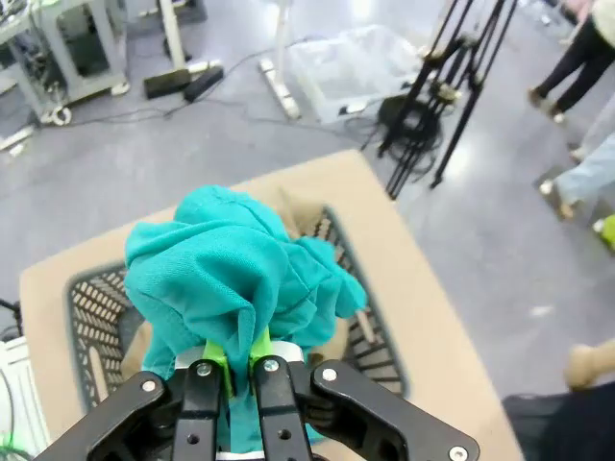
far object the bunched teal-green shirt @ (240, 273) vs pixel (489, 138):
Pixel (489, 138)
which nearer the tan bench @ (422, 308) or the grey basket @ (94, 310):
The grey basket
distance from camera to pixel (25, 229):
1.33m
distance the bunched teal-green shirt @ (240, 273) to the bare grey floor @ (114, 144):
1.84m
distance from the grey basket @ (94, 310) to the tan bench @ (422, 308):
0.42m
